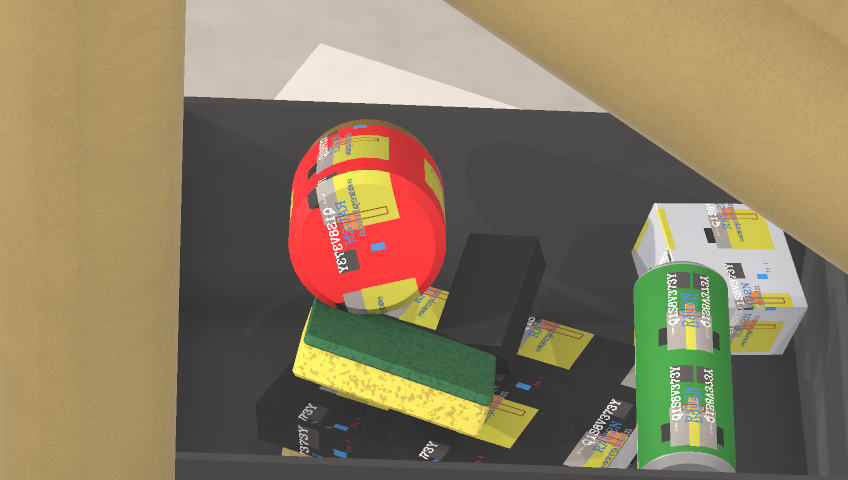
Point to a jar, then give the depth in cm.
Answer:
(367, 218), 175.0 cm

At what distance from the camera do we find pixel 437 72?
3.40 m

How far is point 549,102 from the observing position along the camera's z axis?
3.37 metres

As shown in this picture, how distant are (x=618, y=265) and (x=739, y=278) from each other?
146 mm

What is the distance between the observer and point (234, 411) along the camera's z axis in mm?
1910

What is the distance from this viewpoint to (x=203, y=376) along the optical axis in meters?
1.93

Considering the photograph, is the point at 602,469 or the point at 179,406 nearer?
the point at 602,469

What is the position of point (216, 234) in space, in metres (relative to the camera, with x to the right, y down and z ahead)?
(-0.128, -0.003, 1.936)

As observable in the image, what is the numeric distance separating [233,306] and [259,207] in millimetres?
85

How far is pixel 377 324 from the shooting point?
5.833 feet

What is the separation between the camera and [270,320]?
6.469 feet

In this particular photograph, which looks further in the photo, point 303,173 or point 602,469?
point 303,173

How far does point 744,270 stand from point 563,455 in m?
0.16

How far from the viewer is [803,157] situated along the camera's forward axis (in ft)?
3.52

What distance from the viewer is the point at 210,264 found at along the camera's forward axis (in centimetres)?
195.3

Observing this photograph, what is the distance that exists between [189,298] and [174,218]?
68.8cm

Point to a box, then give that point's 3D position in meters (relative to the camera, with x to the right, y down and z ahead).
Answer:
[493, 295], at (0.040, 0.032, 1.818)

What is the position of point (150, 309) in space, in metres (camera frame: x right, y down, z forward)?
(-0.113, 0.029, 1.302)

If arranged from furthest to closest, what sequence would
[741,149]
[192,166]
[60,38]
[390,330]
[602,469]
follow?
[192,166] → [390,330] → [602,469] → [60,38] → [741,149]
